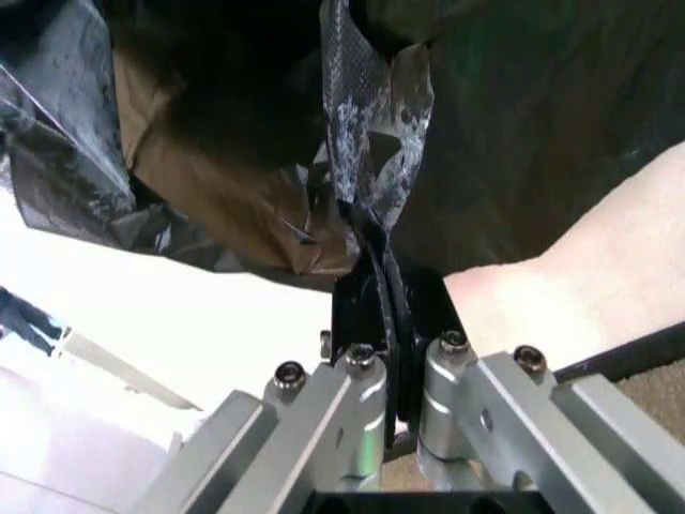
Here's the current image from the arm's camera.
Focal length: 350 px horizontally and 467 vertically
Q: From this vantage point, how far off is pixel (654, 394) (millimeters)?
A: About 421 millimeters
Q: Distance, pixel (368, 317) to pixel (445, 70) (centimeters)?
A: About 13.8 centimeters
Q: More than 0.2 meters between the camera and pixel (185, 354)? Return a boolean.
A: True
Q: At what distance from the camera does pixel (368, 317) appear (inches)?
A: About 4.2 inches
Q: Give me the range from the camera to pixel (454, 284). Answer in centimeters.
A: About 38.4 centimeters
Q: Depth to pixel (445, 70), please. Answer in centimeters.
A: About 19.4 centimeters
